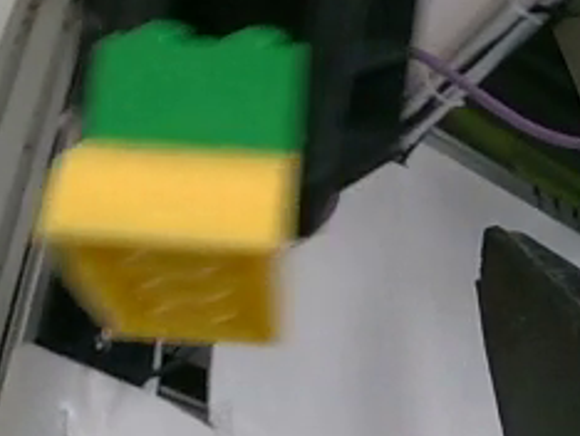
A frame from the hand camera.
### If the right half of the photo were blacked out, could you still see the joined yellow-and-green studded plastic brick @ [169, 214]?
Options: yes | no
yes

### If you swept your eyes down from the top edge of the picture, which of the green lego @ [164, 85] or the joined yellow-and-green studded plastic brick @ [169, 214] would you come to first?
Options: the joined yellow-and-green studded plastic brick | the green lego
the green lego

